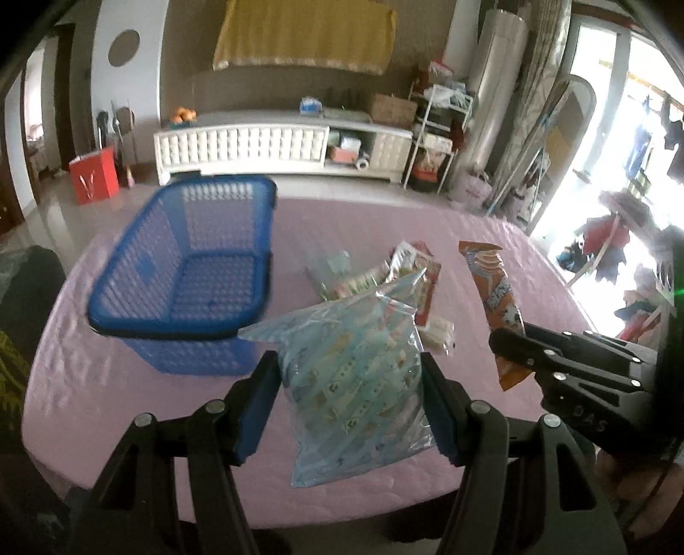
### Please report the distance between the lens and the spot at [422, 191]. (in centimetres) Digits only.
177.3

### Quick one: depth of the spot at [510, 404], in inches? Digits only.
11.3

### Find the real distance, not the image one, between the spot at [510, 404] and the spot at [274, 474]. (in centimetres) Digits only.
31.3

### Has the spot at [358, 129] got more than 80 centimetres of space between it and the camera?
yep

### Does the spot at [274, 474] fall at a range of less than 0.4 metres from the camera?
yep

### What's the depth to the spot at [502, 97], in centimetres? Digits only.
124.6

